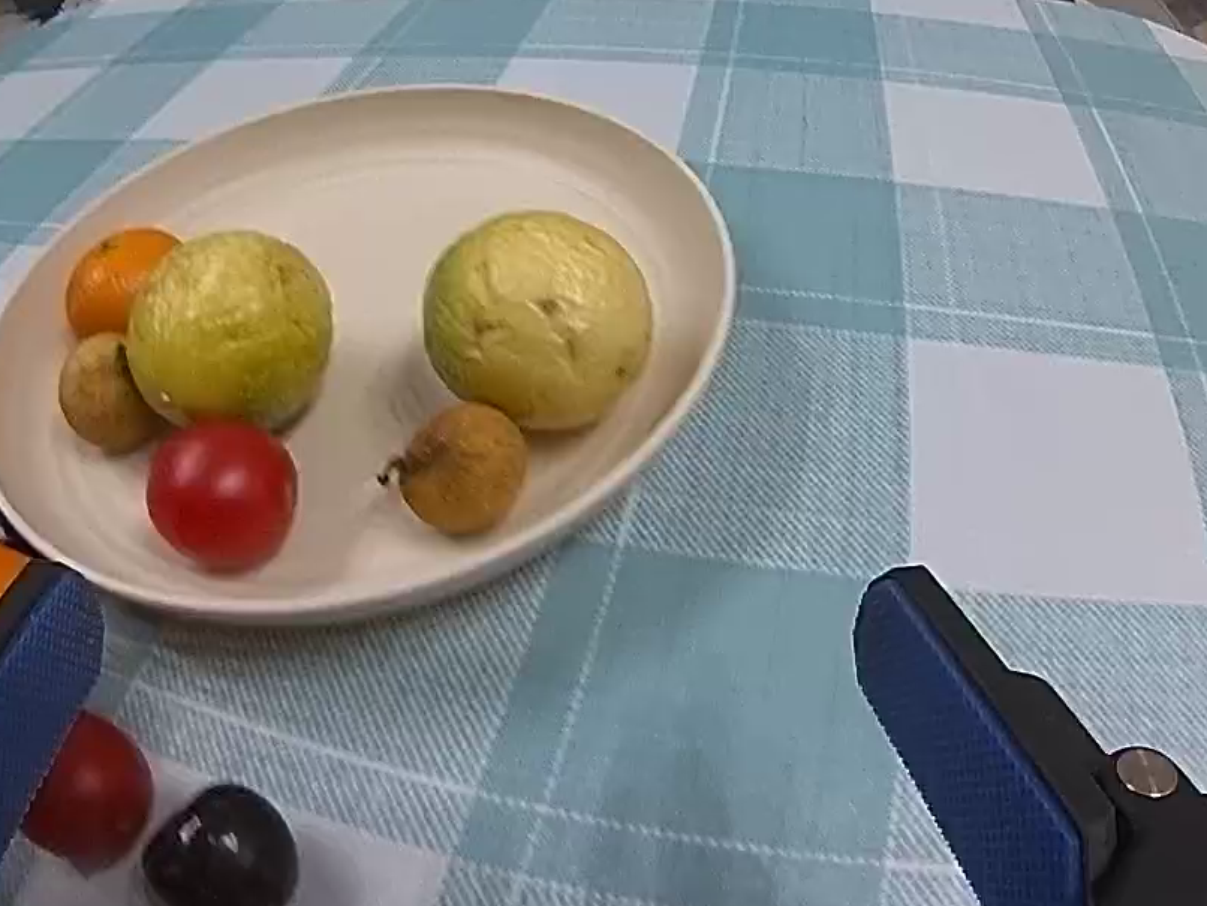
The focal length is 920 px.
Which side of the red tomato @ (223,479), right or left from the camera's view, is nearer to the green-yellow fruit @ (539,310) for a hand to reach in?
Right.
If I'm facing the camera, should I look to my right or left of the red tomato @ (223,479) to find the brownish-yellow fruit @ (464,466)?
Left.
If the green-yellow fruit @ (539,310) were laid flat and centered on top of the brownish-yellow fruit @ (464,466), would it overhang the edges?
Yes.
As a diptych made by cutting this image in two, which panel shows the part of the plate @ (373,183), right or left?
Left.
